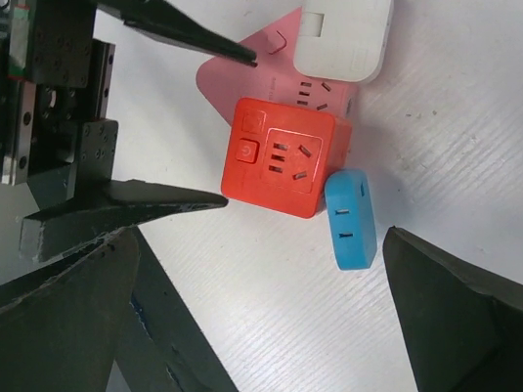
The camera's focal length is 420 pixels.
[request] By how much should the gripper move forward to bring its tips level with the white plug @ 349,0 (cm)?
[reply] Approx. 16.9 cm.
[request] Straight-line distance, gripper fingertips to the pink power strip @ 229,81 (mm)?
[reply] Approx. 185 mm.
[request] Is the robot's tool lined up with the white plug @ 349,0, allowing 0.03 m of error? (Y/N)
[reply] N.
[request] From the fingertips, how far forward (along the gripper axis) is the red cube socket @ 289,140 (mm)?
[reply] Approx. 85 mm.
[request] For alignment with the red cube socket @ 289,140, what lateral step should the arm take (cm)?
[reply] Right 1.5 cm.
